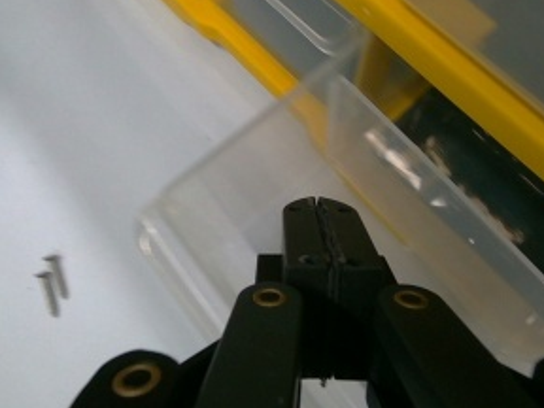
Depth estimate for the spot at (x=488, y=329), please. Answer in a sentence.
=> The depth is 193 millimetres.
Is the spot at (x=227, y=55) less than 100 millimetres away from where the picture was taken?
=> no
quick q: the spot at (x=257, y=46) farther from cam than the spot at (x=21, y=31)?
=> no
